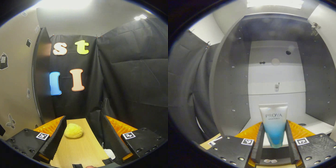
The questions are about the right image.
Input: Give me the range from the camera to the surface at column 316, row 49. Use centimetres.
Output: 8.3cm
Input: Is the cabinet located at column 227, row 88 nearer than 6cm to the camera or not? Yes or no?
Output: No
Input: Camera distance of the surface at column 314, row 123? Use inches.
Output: 3.0in
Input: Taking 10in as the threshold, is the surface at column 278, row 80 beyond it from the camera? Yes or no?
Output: No
